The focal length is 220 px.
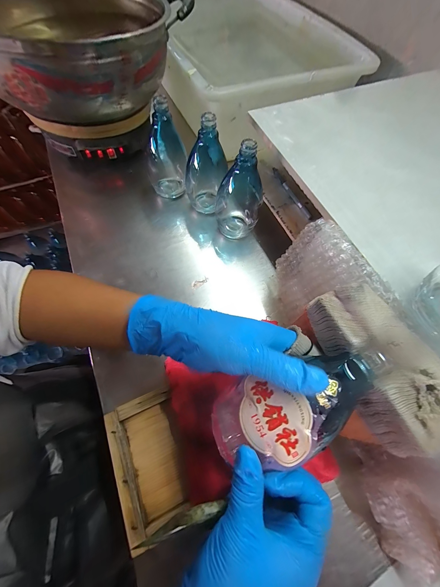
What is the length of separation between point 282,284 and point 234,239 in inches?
5.21

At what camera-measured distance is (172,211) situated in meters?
0.419

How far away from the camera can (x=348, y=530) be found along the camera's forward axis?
0.229 m

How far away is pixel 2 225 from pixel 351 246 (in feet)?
4.581

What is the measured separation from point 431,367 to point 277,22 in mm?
875

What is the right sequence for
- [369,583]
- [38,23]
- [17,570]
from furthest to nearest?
[38,23] → [369,583] → [17,570]

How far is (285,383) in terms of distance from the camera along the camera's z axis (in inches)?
5.55

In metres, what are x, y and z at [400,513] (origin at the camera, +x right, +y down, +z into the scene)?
(0.161, 0.195, 0.195)

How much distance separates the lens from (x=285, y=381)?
0.141m

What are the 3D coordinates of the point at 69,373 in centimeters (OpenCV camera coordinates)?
(-22.9, 12.2, 33.5)

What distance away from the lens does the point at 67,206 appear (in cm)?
41.2

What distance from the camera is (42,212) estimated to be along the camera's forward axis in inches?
39.94

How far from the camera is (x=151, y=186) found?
438 millimetres

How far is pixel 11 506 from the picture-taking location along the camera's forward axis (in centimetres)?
15.5

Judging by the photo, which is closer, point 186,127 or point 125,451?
point 125,451

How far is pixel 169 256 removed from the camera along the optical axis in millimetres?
361

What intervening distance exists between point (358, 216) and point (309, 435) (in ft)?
0.808

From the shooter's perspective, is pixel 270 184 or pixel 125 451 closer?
pixel 125 451

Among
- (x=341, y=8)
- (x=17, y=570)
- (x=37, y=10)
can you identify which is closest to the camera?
(x=17, y=570)

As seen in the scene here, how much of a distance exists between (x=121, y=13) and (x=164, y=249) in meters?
0.549

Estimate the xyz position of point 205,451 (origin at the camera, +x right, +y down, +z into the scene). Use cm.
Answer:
(-1.4, 14.6, 20.3)

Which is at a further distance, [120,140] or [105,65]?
[120,140]

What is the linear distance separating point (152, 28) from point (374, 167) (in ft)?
1.260
